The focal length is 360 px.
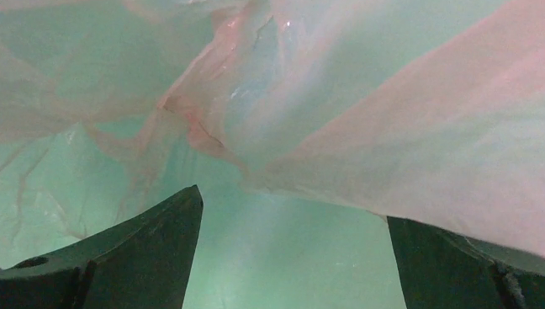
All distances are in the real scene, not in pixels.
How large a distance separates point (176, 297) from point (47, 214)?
2.86 inches

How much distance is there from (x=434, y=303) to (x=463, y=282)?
21 millimetres

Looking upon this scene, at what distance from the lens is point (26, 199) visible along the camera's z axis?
152 mm

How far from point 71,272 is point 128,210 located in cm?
8.9

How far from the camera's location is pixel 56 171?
15.2 centimetres

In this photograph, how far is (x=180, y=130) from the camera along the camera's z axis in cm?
14.9

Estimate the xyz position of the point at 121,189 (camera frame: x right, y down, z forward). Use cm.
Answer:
(-6.2, 1.4, 15.4)

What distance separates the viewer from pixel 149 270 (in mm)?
98

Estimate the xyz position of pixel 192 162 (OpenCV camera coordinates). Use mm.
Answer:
(-32, 3, 149)

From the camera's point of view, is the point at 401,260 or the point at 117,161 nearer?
the point at 401,260

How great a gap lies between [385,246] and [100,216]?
0.385ft

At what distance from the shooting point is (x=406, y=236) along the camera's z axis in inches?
4.66

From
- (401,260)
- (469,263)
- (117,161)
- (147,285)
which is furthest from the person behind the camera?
(117,161)

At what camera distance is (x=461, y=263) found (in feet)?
0.259

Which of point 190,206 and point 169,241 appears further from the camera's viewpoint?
point 190,206

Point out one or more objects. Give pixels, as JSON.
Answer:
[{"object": "bag", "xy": [447, 119]}, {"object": "green inner wall", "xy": [295, 295]}]

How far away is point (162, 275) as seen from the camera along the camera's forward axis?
0.353 ft

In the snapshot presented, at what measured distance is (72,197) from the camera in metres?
0.153
